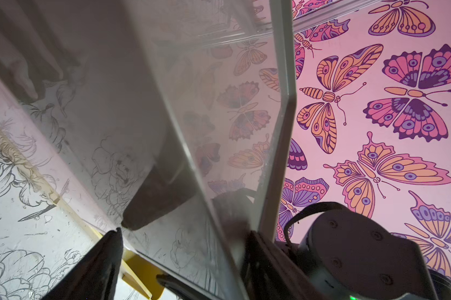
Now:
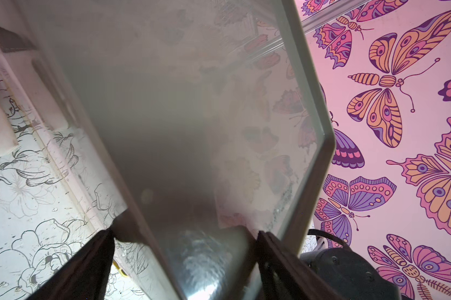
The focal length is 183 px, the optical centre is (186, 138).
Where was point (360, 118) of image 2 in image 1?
[306, 126]
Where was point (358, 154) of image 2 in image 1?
[303, 157]
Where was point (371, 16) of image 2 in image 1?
[320, 38]
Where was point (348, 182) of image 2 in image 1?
[294, 182]
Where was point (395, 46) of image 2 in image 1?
[336, 68]
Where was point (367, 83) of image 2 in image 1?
[313, 96]
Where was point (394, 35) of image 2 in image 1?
[336, 58]
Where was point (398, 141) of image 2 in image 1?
[332, 149]
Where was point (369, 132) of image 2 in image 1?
[312, 139]
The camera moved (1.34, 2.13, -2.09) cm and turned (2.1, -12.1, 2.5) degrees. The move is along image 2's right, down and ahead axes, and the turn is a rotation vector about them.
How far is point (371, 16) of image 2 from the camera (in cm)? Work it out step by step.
Same point in image 1: (320, 38)
Lens distortion: small, but non-square pixels can throw off triangulation
Estimated depth ≈ 54.2 cm
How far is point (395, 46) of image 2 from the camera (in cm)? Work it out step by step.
Same point in image 1: (336, 68)
Lens distortion: small, but non-square pixels can throw off triangulation
Estimated depth ≈ 51.0 cm
